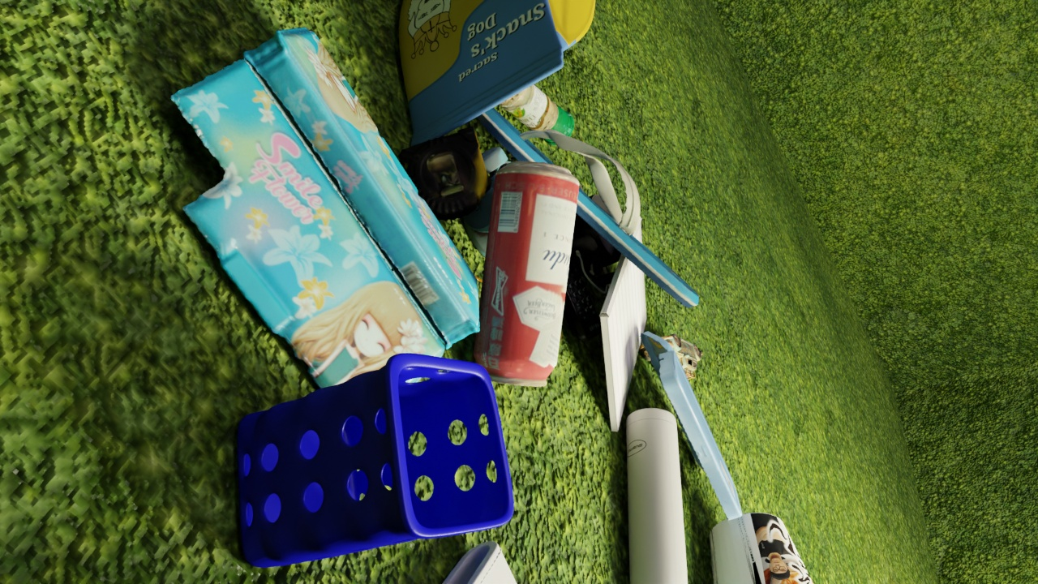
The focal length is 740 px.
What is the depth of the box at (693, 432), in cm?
83.7
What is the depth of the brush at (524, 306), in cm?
66.4
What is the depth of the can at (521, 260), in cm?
58.5
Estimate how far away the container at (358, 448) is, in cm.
38.4
